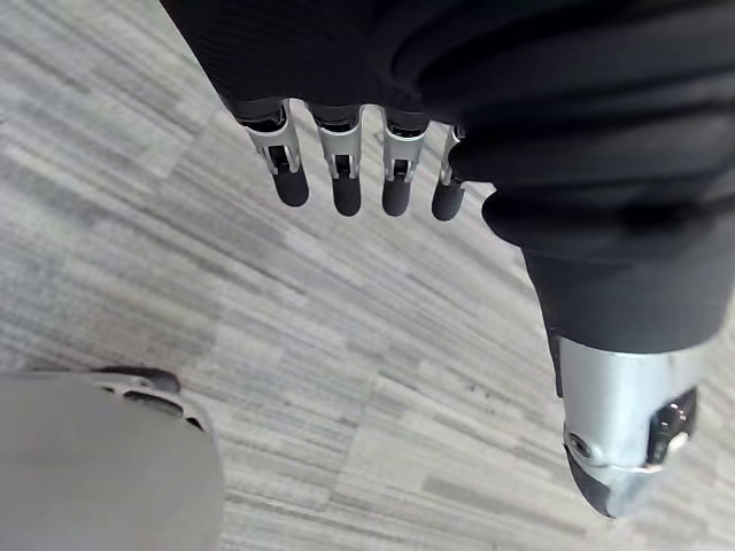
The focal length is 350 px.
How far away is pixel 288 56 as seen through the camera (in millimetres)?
73

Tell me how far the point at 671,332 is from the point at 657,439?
57 mm

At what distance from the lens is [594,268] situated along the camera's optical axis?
0.081 m

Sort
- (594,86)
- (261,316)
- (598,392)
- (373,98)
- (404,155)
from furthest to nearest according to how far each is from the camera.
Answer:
(261,316), (404,155), (598,392), (373,98), (594,86)

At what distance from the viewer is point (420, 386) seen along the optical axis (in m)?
0.640

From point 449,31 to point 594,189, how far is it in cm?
3.9

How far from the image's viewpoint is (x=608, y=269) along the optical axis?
0.080 m

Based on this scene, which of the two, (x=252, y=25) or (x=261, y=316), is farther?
(x=261, y=316)

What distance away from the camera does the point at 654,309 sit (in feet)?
0.276

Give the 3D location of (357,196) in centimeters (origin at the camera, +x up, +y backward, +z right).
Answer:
(4.6, -18.1, -1.0)

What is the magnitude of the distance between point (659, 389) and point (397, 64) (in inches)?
4.54

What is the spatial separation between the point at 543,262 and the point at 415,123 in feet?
0.253

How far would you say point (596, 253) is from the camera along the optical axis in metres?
0.073

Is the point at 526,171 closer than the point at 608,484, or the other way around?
the point at 526,171

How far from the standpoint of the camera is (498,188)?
8.6cm

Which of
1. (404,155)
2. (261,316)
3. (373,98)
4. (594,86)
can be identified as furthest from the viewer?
(261,316)

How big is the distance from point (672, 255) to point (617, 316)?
0.024m

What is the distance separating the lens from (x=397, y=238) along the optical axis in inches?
24.64

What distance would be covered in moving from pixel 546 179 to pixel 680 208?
0.97 inches

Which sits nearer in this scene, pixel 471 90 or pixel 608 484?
pixel 471 90

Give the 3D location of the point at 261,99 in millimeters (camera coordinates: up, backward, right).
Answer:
(50, -94, -31)

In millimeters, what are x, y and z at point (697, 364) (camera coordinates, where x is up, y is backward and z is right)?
(-23, -101, 93)

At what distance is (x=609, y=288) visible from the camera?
84 millimetres
